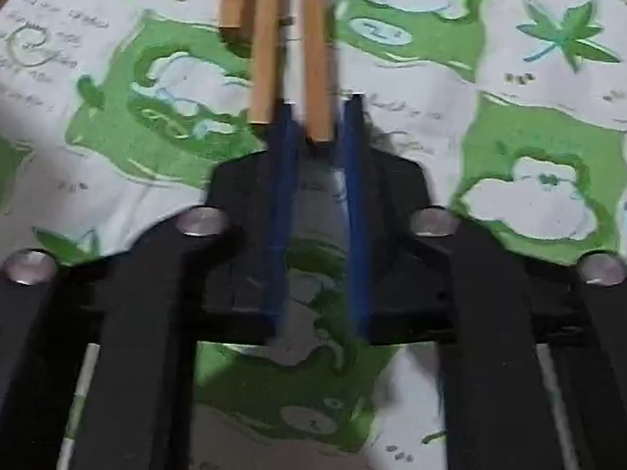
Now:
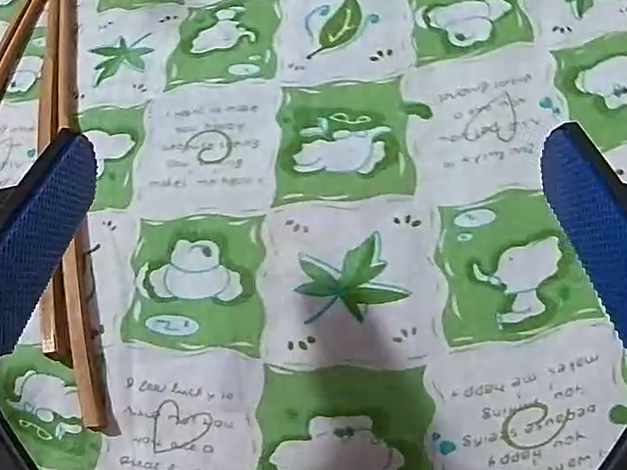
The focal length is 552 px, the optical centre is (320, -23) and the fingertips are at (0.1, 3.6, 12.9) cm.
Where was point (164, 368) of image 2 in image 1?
[363, 74]
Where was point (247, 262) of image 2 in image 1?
out of view
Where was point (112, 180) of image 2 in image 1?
out of view
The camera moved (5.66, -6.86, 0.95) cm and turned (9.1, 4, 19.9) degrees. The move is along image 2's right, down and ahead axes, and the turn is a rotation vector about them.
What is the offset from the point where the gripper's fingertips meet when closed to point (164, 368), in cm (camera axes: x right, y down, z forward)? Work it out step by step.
Same point in image 1: (363, 74)
Lens distortion: too large to triangulate
Depth ≈ 12.1 cm
Right of the camera ≈ -4.4 cm
Down from the camera ≈ 10.9 cm
Offset = (right, down, depth) − fingertips = (-4.4, 10.9, 12.1) − (0.1, 3.6, 12.9) = (-4.5, 7.3, -0.8) cm
Would closing now pinch that exact spot? no
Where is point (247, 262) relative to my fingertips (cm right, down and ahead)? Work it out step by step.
Same point in image 1: out of view, so can't triangulate
Depth ≈ 14.3 cm
Right of the camera ≈ -2.1 cm
Down from the camera ≈ 8.2 cm
Offset = (right, down, depth) − fingertips = (-2.1, 8.2, 14.3) − (0.1, 3.6, 12.9) = (-2.2, 4.6, 1.4) cm
Would closing now pinch that exact spot? no
